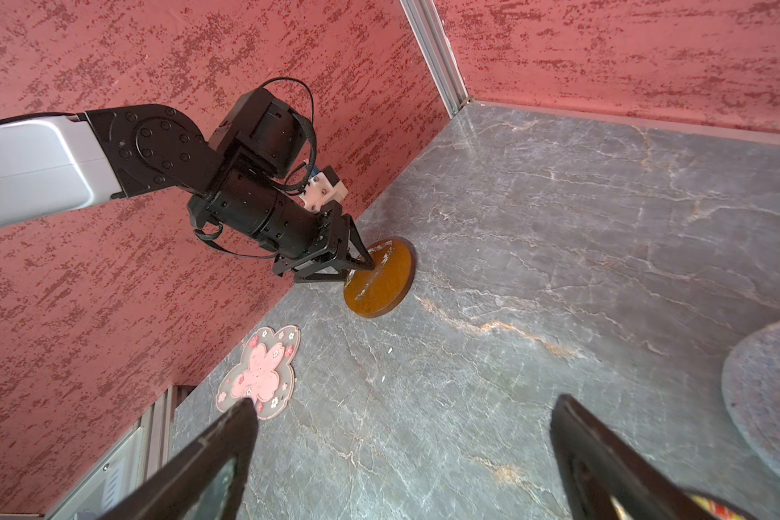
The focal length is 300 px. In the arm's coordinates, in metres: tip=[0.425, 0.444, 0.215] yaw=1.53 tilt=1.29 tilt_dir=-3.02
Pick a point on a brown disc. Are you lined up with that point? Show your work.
Brown disc: pixel (376, 290)
Where the gripper would land if lowered vertically: (532, 496)
Gap right in the image ≈ -0.131 m
Gap up in the image ≈ 0.207 m
Image right, in the arm's axes = (cos(yaw), sin(yaw)) = (cos(1.53), sin(1.53)) = (0.041, 0.999)
Image up, in the arm's axes = (-sin(yaw), cos(yaw)) = (-0.999, 0.041)
Move = gap right * image right + gap up * image up = -0.131 * (0.041, 0.999) + 0.207 * (-0.999, 0.041) = (-0.212, -0.122) m
Goal = tip + move = (0.425, 0.444) + (-0.212, -0.122) = (0.213, 0.322) m
Distance to move = sqrt((-0.212)^2 + (-0.122)^2) = 0.245 m
Lined up (within 0.02 m)? 0.245 >= 0.02, so no
